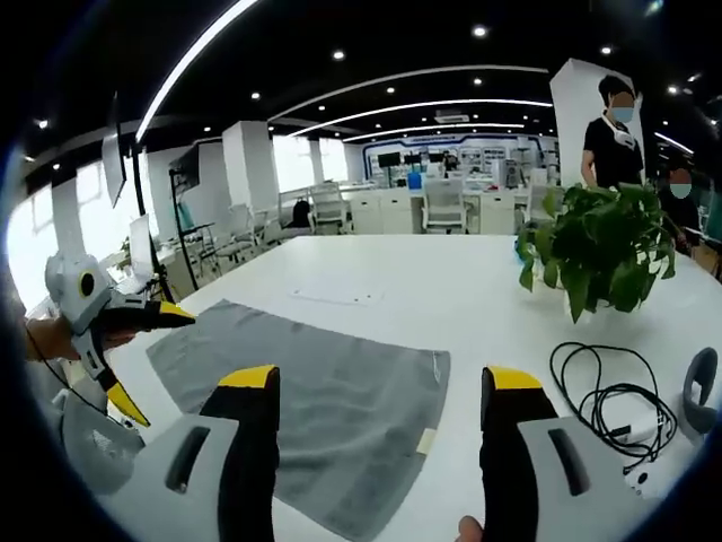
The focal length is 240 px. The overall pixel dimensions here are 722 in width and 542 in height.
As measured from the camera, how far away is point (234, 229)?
3.232m

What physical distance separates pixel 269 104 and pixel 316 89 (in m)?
0.979

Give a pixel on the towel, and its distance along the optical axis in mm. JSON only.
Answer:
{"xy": [320, 391], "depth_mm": 340}

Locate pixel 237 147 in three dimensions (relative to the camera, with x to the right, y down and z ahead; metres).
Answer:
(-2.646, -2.242, 3.707)

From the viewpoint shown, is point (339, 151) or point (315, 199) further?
point (339, 151)

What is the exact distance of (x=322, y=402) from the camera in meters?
0.318

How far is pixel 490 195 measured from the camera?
7.708ft

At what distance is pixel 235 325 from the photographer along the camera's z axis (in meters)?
0.535

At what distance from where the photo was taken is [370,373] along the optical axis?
371 millimetres

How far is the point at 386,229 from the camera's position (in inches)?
116.29

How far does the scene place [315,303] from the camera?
614 mm

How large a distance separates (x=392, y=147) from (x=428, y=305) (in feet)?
22.339

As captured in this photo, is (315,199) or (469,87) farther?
(469,87)

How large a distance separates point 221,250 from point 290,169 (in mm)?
3448

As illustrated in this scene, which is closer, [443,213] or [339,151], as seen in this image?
[443,213]

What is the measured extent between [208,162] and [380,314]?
545.8cm

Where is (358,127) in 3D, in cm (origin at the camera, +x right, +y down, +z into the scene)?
(-43.7, -386.8, 603.9)

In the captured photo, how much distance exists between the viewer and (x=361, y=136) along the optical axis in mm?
6284
